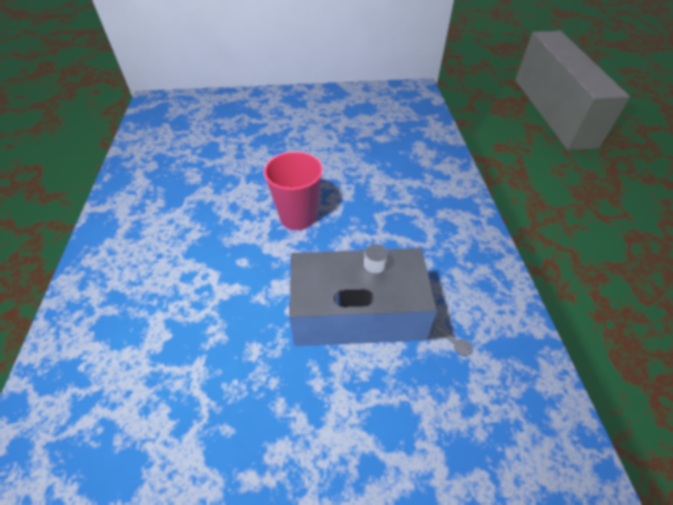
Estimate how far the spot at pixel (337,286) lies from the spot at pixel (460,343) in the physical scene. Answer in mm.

178

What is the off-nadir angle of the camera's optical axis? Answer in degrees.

40

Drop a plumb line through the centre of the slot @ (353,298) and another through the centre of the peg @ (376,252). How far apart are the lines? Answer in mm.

58

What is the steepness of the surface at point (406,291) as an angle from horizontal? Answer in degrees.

0

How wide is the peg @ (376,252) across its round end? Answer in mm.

28

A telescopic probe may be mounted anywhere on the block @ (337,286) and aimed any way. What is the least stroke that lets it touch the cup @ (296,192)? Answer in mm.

95

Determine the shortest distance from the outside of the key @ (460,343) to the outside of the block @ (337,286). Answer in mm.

16

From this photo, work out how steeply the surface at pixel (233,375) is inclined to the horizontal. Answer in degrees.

0

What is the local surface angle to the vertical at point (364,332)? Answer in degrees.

0

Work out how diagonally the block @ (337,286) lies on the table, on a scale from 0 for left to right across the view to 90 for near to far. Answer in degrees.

3

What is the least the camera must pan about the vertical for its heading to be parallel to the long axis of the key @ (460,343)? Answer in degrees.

54

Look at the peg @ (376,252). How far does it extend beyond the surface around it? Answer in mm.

23

